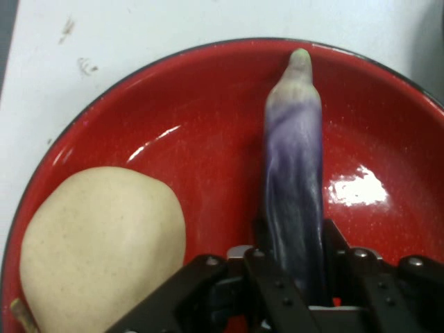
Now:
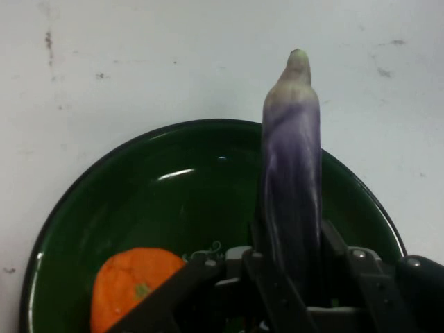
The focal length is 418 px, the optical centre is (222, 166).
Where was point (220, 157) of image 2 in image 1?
out of view
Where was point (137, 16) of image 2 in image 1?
out of view
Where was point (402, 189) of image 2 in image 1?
out of view
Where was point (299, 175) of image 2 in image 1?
moved
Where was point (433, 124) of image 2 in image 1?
out of view
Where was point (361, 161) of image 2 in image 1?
out of view
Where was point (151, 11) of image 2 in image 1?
out of view
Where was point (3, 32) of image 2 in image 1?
out of view
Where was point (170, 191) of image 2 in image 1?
out of view
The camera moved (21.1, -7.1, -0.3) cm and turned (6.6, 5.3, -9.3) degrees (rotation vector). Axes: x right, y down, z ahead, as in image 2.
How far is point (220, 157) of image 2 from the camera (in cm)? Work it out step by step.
Same point in image 1: out of view, so can't triangulate
Depth ≈ 29.9 cm
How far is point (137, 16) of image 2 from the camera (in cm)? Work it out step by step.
Same point in image 1: out of view, so can't triangulate
Depth ≈ 37.4 cm
